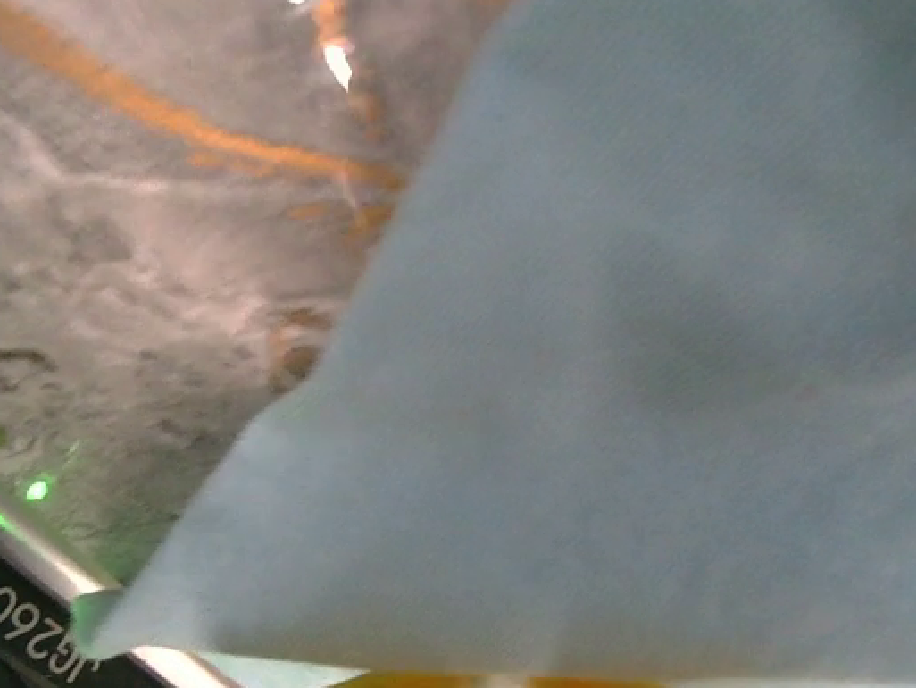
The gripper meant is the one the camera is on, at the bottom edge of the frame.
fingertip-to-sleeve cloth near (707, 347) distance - 5.7 cm
